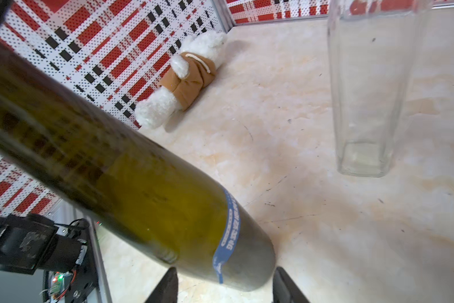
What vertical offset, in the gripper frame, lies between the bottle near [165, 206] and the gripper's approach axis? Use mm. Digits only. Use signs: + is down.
-20
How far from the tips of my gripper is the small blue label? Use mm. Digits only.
51
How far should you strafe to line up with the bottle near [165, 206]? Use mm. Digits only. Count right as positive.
-34
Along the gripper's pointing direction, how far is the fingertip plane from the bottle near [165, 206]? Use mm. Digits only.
29
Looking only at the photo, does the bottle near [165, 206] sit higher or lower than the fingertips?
higher
